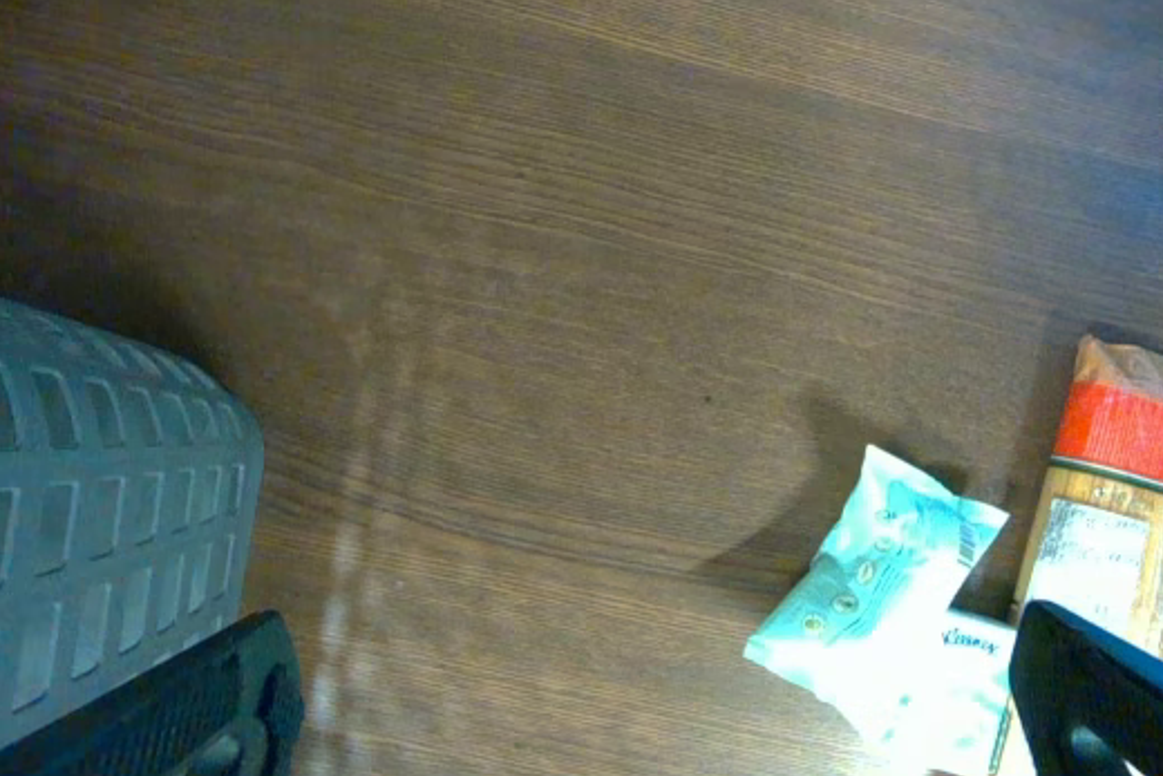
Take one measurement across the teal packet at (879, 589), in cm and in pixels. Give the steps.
True size: about 11.8 cm
Edge pixels: (822, 698), (938, 481)
Apparent size = sqrt((938 - 822)^2 + (698 - 481)^2) = 246 px
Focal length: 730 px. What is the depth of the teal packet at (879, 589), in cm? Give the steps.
Depth = focal length * true size / apparent size = 730 * 11.8 / 246 = 35.0 cm
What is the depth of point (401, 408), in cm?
37.0
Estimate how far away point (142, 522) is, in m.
0.251
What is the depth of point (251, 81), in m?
0.376
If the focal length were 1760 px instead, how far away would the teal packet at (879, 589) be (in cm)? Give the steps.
Depth = focal length * true size / apparent size = 1760 * 11.8 / 246 = 84.4 cm
